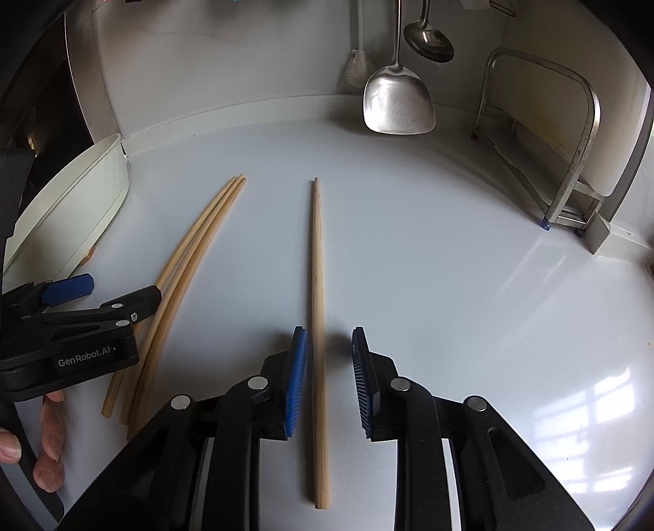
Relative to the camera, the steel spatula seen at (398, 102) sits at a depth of 24.6 centimetres.
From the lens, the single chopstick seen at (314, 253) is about 16.8 centimetres away.
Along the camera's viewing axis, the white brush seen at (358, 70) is 26.6 centimetres out.
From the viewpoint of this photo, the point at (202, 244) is 17.4 centimetres away.
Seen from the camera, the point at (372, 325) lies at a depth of 13.7 centimetres.
